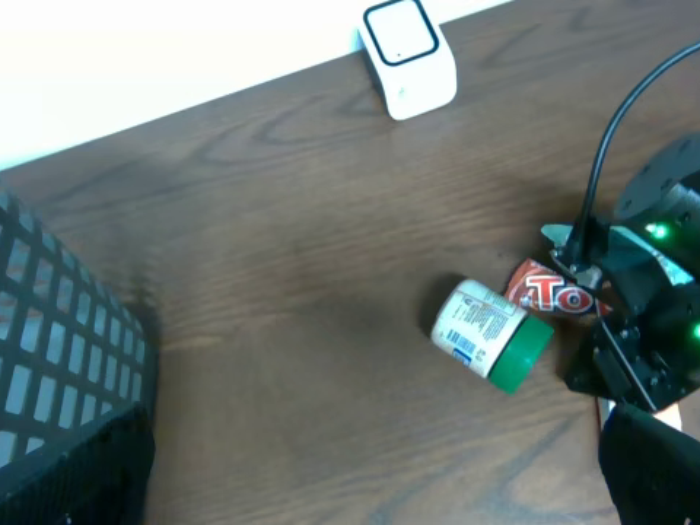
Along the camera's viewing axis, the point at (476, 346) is 37.1 centimeters out.
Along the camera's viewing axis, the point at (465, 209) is 50.1 centimeters out.
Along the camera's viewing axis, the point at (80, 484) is 7.8 centimeters out.
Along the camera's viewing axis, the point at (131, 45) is 56.7 centimeters out.
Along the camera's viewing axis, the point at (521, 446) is 38.4 centimeters out.
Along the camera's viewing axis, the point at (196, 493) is 41.2 centimeters out.
